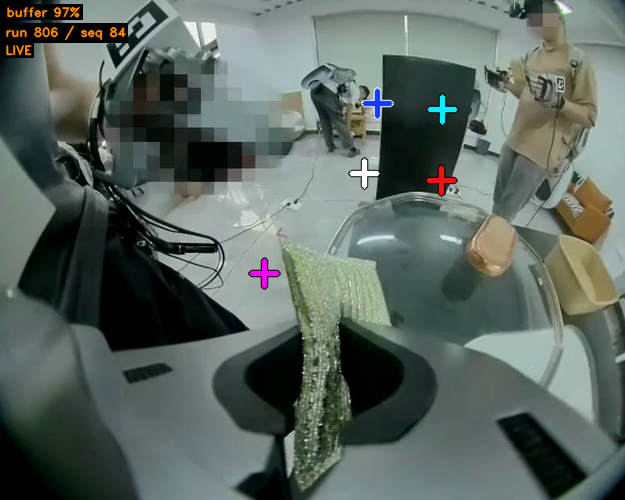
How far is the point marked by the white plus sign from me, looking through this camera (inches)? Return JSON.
{"result_in": 73.0}
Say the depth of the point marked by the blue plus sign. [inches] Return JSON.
{"result_in": 103.1}
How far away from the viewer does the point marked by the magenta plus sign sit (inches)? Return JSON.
{"result_in": 45.0}
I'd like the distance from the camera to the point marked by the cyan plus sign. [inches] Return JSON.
{"result_in": 15.3}
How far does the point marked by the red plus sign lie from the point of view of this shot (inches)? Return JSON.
{"result_in": 23.8}
